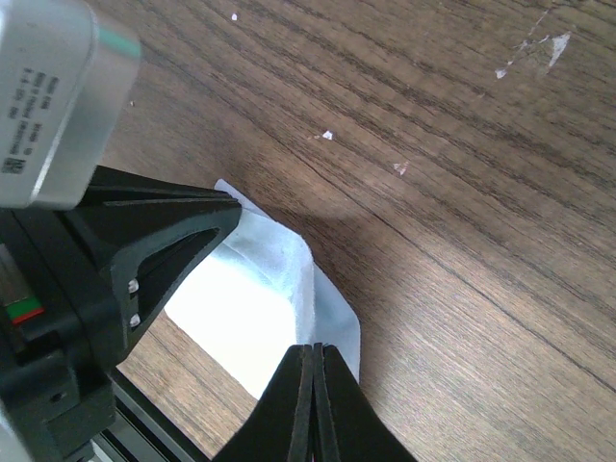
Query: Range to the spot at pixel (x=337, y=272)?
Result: 0.169 metres.
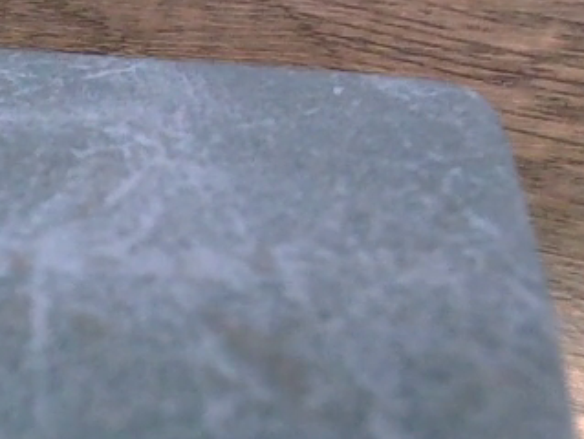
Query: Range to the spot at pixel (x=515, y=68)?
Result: 0.096 metres.
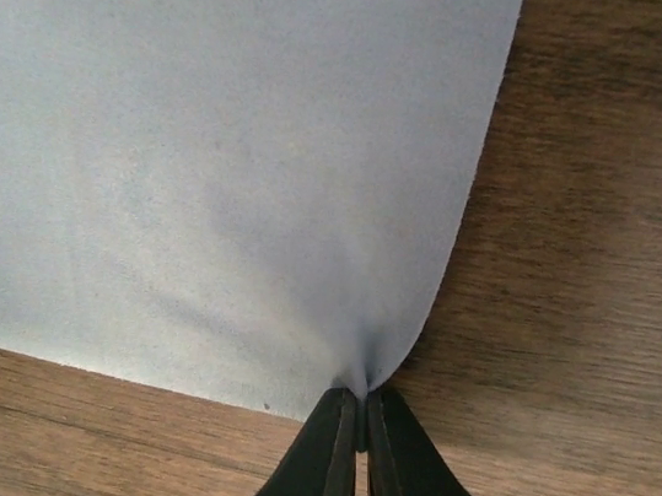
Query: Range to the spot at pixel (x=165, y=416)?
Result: 0.112 metres.
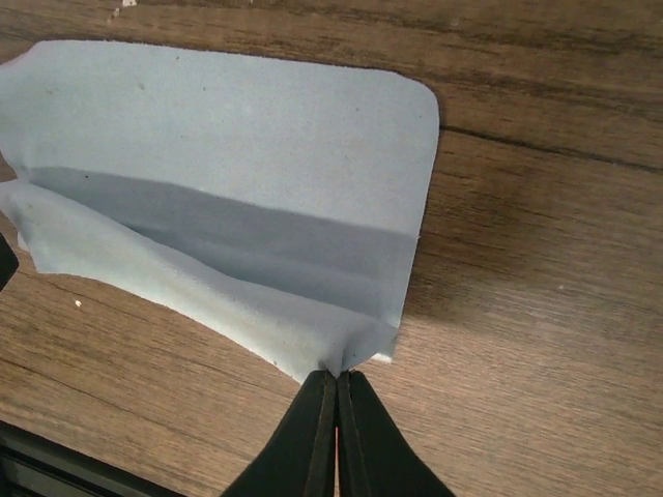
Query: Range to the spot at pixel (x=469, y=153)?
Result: 0.095 metres.
